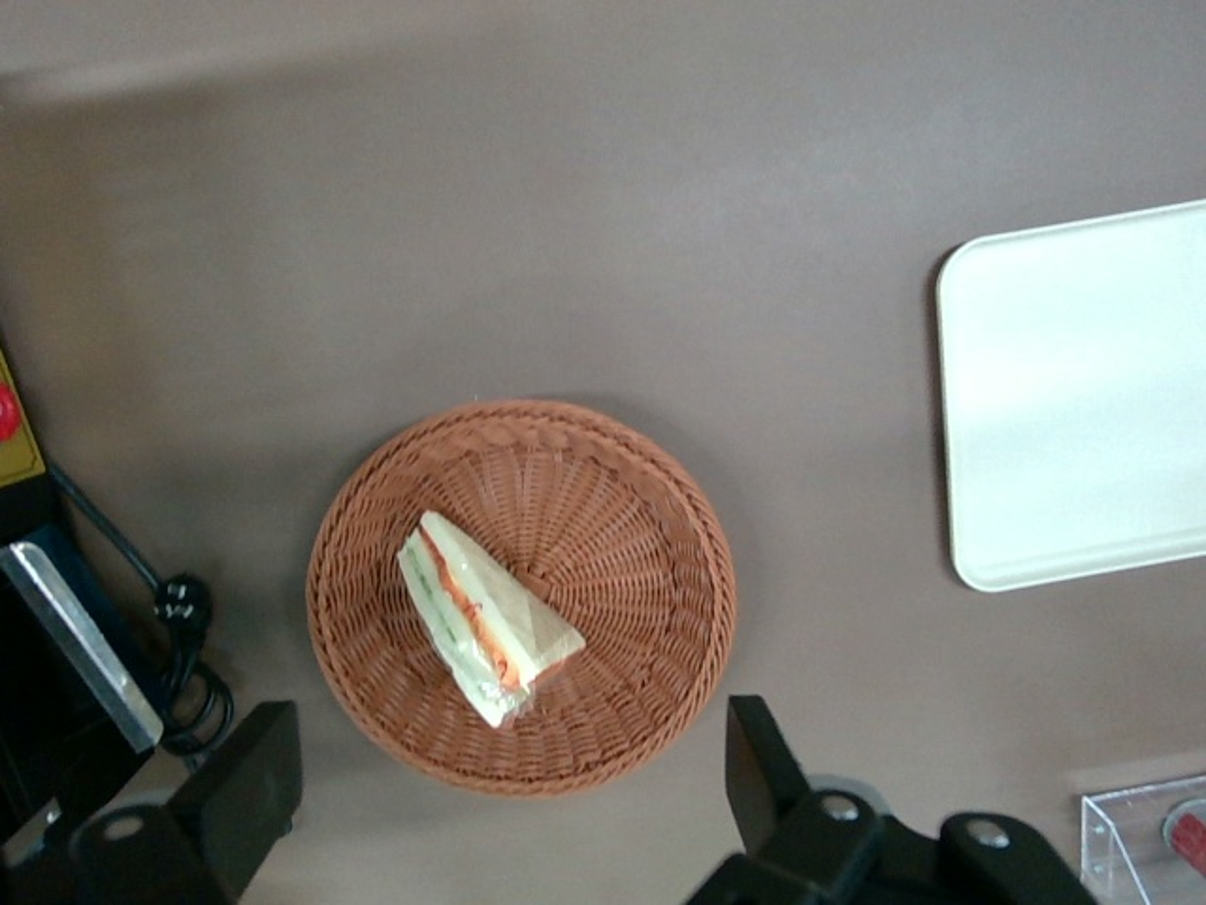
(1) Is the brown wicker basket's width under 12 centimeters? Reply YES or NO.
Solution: NO
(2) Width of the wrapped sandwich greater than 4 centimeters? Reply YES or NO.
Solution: YES
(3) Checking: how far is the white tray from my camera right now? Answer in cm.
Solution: 52.9
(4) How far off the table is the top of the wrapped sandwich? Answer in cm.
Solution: 12.8
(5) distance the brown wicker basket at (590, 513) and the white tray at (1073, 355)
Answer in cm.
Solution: 37.0
